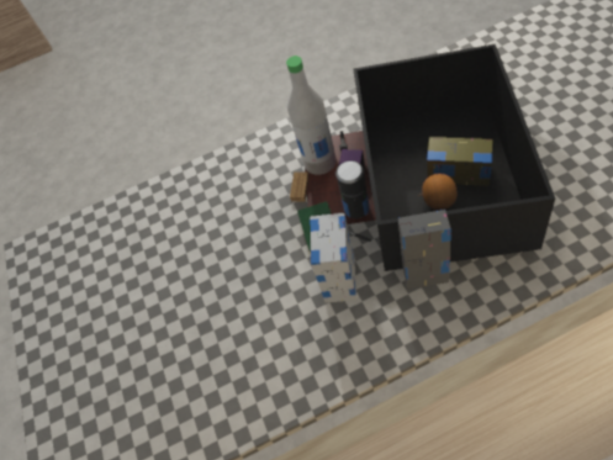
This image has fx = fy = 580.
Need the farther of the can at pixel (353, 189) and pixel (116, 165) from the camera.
Pixel (116, 165).
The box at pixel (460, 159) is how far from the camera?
115.1 cm.
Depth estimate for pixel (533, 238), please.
107.3 cm.
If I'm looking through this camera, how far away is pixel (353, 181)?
111.0 cm.
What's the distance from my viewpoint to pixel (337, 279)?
105.1 cm.
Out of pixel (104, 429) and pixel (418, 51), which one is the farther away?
Pixel (418, 51).
